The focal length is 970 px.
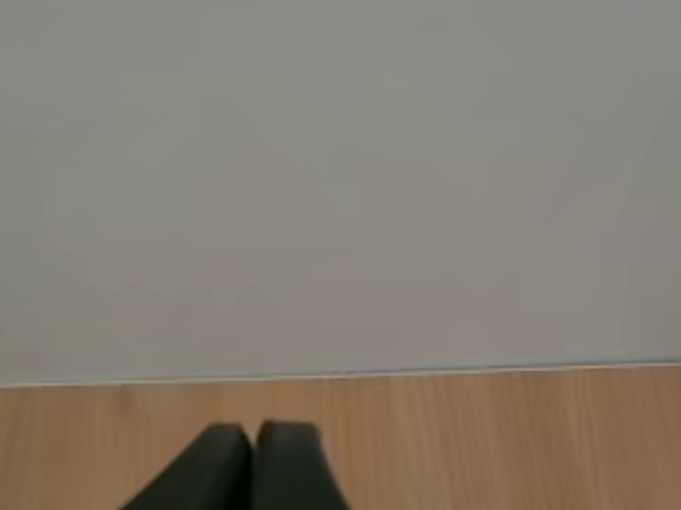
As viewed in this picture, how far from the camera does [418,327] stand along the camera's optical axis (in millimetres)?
455

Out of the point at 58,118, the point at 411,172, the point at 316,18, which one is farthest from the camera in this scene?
the point at 411,172

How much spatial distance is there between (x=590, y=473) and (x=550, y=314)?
0.248 feet

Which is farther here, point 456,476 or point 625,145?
point 456,476

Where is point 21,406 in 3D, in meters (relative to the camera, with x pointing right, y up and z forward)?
(-0.156, -0.074, 0.479)

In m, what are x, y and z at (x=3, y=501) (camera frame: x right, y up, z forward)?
(-0.152, -0.111, 0.445)

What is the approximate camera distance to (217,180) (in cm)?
37.8

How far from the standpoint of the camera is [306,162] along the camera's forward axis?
0.373 meters

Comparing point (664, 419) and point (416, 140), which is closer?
point (416, 140)

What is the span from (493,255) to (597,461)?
0.116 metres

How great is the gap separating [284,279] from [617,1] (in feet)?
0.607

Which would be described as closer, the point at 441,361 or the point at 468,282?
the point at 468,282

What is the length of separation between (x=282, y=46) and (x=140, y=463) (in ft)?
0.729

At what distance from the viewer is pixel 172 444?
18.24 inches

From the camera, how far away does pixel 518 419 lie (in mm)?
470

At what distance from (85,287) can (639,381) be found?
10.71 inches

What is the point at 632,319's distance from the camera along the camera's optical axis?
456mm

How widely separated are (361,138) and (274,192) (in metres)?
0.044

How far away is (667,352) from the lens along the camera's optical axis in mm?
478

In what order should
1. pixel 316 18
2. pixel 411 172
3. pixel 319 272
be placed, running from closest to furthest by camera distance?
pixel 316 18 → pixel 411 172 → pixel 319 272

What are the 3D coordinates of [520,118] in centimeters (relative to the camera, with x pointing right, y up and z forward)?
(6.8, 5.2, 36.1)

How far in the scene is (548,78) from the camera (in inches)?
13.66

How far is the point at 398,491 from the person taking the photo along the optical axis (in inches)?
17.50
